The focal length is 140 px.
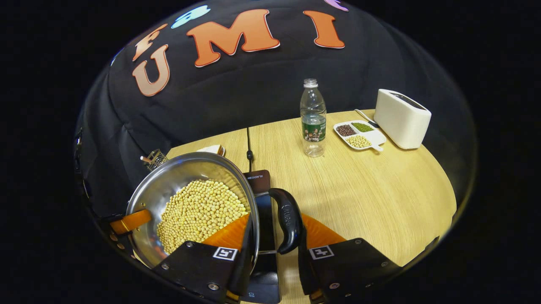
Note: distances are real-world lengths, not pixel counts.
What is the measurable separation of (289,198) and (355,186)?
214 millimetres

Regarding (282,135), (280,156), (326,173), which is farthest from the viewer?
(282,135)

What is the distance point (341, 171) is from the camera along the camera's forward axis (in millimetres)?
298

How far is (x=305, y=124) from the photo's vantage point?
11.85 inches

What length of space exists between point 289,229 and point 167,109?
0.690m

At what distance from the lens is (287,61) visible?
1.380 feet

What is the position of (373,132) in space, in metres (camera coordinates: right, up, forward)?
(0.349, 0.088, 0.360)

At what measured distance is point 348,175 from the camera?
0.284 metres

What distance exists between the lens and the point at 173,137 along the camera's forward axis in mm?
572

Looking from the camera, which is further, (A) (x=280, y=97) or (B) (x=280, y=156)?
(A) (x=280, y=97)

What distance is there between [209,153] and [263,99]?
44.3 centimetres

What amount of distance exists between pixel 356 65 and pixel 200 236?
2.872 ft

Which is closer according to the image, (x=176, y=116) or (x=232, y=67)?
(x=232, y=67)

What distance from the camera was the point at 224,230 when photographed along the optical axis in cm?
9.8

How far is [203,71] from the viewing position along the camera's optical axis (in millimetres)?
387

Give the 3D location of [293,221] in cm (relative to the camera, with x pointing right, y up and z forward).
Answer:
(2.0, -6.6, 10.5)

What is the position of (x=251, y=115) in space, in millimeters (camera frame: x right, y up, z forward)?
(-91, 203, 583)

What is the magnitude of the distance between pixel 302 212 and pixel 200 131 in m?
0.592

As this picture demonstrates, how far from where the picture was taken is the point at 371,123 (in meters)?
0.425

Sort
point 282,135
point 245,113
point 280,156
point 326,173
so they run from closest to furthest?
point 326,173
point 280,156
point 282,135
point 245,113

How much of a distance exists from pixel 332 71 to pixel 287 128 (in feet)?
1.265

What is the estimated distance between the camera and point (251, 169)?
0.368 metres

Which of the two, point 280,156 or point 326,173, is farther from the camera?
point 280,156
